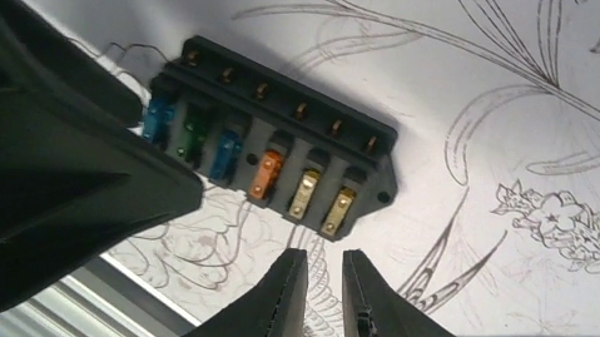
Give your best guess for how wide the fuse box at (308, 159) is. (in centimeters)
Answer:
About 5.0 centimeters
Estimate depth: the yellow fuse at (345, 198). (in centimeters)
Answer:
About 19.5 centimeters
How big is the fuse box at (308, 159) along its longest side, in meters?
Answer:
About 0.106 meters
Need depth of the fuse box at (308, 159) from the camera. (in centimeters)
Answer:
About 18.7 centimeters
